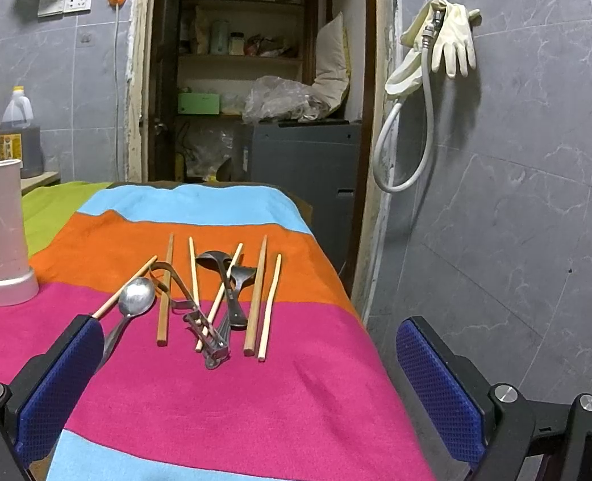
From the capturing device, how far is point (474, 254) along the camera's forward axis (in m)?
0.776

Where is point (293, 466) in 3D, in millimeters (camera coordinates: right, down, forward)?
(3, 118, 156)

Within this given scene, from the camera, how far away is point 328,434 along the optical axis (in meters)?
0.180

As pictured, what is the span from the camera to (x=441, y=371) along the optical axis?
83 millimetres

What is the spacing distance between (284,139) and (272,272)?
0.985 meters

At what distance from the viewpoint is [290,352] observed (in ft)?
0.798

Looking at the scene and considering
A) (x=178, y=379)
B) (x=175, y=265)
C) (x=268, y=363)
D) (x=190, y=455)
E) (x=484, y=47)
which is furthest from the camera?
(x=484, y=47)

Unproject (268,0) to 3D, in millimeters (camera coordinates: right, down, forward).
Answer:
(-124, -1478, 1795)

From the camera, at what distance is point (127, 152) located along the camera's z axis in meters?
0.838

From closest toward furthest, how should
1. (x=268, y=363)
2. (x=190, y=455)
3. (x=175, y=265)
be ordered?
(x=190, y=455) → (x=268, y=363) → (x=175, y=265)

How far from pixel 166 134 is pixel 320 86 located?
843 millimetres

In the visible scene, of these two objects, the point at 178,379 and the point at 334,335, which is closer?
the point at 178,379

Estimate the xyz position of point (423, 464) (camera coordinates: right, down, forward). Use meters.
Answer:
(0.079, 0.130, 0.163)

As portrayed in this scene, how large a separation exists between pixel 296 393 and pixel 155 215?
0.377 m

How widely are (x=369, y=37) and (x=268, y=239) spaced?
0.861 m

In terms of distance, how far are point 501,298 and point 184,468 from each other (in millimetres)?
736

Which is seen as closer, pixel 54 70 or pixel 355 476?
pixel 355 476

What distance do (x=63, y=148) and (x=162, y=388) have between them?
0.875 meters

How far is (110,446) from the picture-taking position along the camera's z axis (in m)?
0.143

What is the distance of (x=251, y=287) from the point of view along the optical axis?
337mm

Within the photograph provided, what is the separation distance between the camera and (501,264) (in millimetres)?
676

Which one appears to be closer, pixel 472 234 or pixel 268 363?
pixel 268 363

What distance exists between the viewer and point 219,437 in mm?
166
